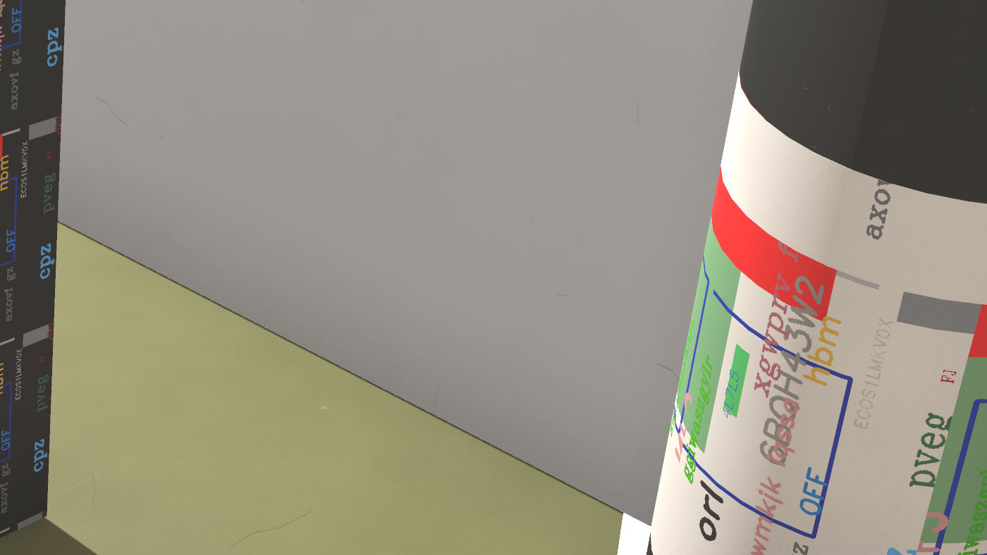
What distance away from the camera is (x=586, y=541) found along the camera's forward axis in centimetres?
58.4

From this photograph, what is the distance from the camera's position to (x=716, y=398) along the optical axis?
1.556 feet

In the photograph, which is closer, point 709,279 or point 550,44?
point 709,279

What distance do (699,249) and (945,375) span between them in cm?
12.0

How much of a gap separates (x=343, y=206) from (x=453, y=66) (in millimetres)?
61

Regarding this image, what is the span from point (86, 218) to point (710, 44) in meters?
0.237

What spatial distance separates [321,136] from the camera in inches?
24.32

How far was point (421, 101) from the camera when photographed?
592 mm

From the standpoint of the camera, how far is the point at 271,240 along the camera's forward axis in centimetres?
64.3

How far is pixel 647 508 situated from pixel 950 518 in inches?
5.58

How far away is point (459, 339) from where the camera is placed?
0.612 meters

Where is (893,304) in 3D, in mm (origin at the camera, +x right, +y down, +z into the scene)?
(77, 5, 438)

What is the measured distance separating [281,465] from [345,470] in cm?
1.7

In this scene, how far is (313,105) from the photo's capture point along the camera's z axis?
2.020 ft

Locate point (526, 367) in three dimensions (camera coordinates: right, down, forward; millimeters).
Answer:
(9, 24, 600)

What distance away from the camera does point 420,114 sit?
0.594 meters

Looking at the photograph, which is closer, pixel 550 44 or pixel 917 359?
pixel 917 359

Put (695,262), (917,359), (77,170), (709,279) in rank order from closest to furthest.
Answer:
(917,359) → (709,279) → (695,262) → (77,170)

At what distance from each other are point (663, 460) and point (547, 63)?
106 mm

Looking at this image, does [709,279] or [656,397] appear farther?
[656,397]

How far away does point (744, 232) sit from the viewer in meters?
0.457

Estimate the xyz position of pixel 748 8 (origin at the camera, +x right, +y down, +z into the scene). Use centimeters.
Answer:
(5.9, -6.2, 52.3)

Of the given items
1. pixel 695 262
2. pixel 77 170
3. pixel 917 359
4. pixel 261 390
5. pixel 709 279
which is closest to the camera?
pixel 917 359
